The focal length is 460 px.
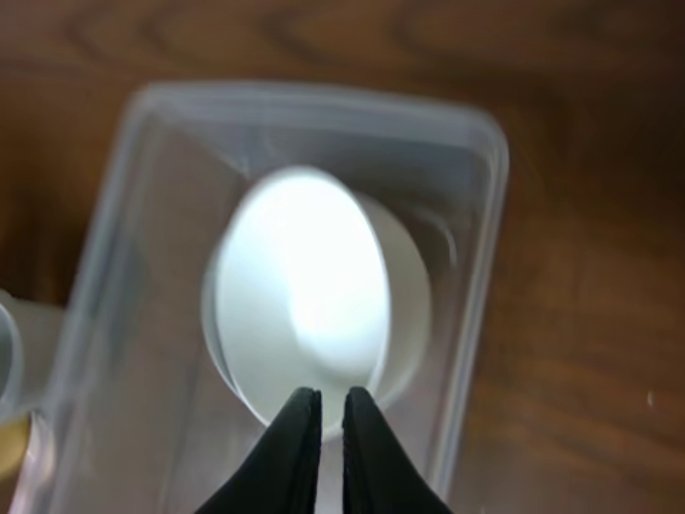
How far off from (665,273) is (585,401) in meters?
0.077

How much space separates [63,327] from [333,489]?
0.639 ft

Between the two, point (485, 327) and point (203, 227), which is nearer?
point (485, 327)

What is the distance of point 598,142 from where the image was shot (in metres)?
0.255

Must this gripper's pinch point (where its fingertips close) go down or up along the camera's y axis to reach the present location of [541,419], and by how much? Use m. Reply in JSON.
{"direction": "down", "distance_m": 0.050}

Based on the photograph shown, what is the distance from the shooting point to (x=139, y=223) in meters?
0.324

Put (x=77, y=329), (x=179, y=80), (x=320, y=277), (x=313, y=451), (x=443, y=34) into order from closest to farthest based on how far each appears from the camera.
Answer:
1. (x=313, y=451)
2. (x=320, y=277)
3. (x=443, y=34)
4. (x=77, y=329)
5. (x=179, y=80)

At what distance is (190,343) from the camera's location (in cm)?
30.9

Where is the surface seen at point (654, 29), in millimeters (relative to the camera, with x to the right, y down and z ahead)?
(170, -124, 255)

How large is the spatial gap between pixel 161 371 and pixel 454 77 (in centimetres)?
27.0

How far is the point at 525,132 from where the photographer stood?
0.875 feet

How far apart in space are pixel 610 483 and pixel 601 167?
0.532ft

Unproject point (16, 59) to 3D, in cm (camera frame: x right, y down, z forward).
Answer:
(-28.9, -17.5, 39.5)

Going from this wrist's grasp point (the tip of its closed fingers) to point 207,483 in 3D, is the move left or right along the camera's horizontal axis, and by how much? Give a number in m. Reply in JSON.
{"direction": "left", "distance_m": 0.083}

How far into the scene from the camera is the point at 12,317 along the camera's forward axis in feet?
0.825

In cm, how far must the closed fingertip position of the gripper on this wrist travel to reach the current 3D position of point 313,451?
1.5

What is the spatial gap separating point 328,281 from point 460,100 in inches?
5.36

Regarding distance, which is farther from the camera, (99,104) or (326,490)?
(99,104)

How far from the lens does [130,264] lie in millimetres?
330

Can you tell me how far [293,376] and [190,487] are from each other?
12.0 cm

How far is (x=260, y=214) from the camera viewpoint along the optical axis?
9.09 inches

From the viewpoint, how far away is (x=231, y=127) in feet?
0.769

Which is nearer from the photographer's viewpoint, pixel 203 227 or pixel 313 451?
pixel 313 451

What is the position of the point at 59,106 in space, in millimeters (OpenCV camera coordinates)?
(-235, -125, 373)

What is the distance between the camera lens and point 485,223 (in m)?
0.262

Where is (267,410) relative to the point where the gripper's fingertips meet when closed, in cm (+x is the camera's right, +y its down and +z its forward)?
(-3.4, 4.2, 13.4)

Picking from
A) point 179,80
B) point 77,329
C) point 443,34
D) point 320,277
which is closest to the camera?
point 320,277
